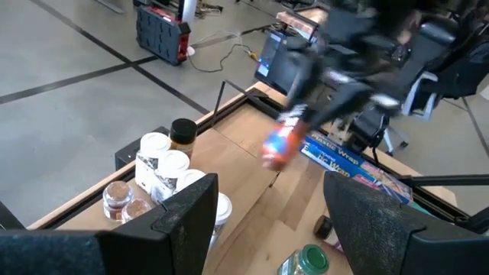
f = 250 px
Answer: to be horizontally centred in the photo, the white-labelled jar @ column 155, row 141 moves right.
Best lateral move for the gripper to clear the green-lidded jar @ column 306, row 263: left.
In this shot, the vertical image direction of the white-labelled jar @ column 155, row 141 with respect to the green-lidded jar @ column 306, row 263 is up.
